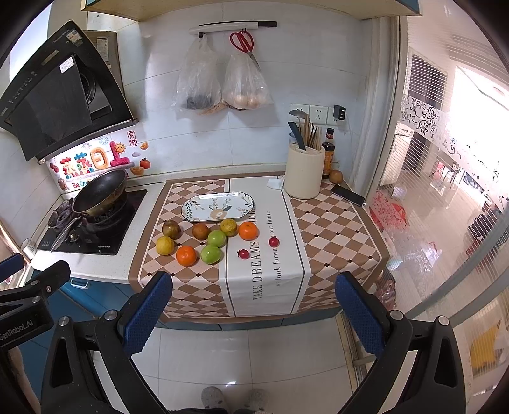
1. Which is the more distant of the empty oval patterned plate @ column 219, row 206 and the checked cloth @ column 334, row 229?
empty oval patterned plate
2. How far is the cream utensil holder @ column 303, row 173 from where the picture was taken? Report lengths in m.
0.709
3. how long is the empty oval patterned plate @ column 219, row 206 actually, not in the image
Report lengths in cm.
27.9
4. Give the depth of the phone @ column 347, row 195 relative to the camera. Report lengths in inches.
31.1
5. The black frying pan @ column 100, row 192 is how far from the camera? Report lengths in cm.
73.8
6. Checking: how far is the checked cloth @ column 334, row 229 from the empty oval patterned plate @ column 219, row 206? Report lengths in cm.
44.0
